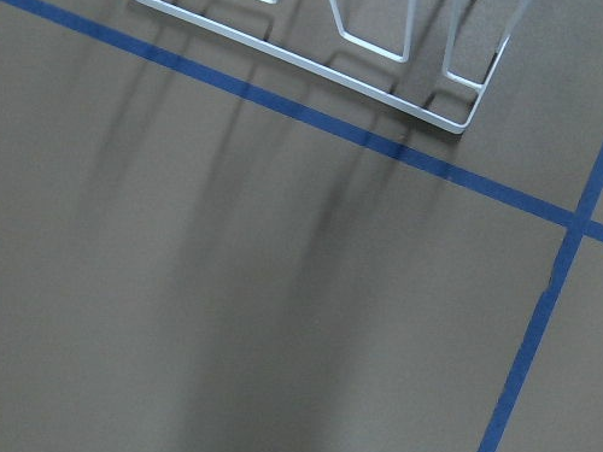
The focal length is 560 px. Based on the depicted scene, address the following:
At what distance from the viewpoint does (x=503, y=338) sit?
324 mm

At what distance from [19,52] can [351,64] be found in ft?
0.699

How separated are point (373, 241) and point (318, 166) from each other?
5.7 cm

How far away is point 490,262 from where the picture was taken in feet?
1.075

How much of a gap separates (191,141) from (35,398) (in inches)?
7.30

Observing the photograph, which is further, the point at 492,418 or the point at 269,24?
the point at 269,24

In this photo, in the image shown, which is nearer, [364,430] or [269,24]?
[364,430]

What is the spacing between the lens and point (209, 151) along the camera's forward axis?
1.152ft

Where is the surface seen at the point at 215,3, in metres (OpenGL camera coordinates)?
(-0.054, 0.140, -0.356)

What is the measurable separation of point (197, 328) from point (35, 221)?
12.3cm

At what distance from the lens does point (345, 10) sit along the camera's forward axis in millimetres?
347

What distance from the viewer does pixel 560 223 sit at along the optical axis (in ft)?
1.067

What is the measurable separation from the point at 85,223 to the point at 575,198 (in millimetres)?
301

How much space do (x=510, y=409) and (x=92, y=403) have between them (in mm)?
252

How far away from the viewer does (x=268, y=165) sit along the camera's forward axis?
1.137 feet

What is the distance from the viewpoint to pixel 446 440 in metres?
0.323

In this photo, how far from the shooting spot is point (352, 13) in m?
0.346

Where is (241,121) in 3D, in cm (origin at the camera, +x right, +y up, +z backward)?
(-3.7, 6.5, -35.0)

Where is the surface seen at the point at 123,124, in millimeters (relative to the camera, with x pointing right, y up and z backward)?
(-111, 64, -358)

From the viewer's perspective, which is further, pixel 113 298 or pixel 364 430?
pixel 113 298

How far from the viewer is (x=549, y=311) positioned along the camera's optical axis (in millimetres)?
322
